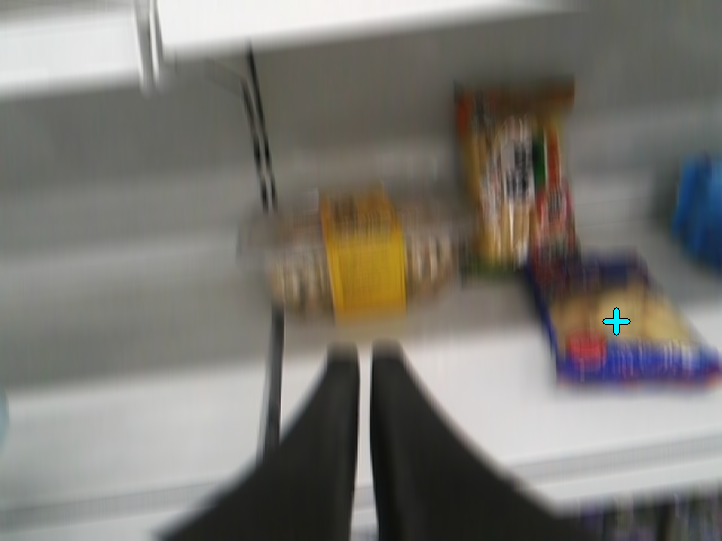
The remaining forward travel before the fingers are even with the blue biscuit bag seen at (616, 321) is 29.2 centimeters.
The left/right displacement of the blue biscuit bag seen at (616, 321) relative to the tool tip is 20.5 centimeters to the right.
